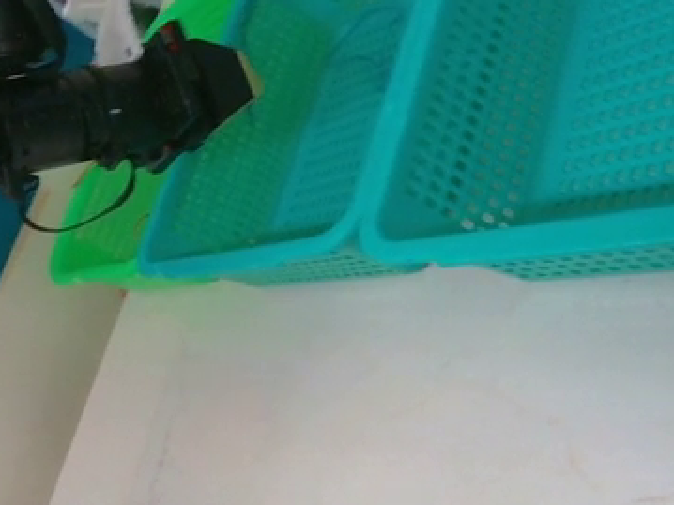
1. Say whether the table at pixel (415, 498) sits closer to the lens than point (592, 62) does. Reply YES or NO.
YES
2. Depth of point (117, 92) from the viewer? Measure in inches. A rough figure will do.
~18 in
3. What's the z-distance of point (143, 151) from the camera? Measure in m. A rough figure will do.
~0.48 m
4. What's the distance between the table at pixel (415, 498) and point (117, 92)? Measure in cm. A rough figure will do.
~30 cm
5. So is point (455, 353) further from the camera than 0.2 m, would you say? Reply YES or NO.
YES
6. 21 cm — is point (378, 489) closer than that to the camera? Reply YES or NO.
NO
